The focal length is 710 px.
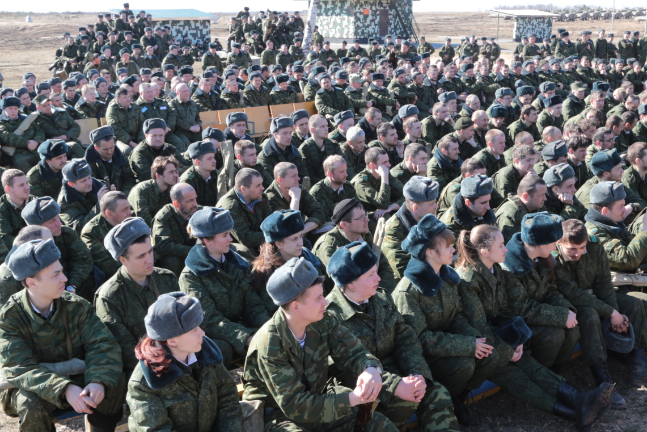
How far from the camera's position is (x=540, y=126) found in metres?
12.1

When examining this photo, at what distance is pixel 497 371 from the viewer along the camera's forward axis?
5.22 metres

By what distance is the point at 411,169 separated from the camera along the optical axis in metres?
8.62

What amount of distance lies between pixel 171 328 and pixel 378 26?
37966 millimetres

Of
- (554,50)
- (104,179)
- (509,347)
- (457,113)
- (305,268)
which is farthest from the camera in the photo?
(554,50)

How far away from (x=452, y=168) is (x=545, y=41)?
2822cm

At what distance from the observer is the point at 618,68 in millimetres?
20401

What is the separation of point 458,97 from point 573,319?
11726mm

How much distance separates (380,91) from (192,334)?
43.2 ft

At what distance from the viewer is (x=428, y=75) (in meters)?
18.0

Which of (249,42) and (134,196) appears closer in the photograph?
(134,196)

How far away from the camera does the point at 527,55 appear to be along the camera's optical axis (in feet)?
92.9

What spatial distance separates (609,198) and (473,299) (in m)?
1.88

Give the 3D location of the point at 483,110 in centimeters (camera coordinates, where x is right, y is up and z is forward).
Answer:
(261, 171, 1165)

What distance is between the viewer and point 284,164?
7777 millimetres

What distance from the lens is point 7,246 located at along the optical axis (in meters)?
6.66

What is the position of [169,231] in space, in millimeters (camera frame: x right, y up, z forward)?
(-1461, -148, 6831)

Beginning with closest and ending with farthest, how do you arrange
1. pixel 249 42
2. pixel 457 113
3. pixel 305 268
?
pixel 305 268 → pixel 457 113 → pixel 249 42

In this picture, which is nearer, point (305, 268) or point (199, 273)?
point (305, 268)

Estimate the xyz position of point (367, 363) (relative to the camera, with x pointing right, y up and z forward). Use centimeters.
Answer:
(26, -87, 421)

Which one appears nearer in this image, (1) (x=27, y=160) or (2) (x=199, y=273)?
(2) (x=199, y=273)

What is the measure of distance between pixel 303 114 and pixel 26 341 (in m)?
6.77

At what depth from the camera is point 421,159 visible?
855 cm
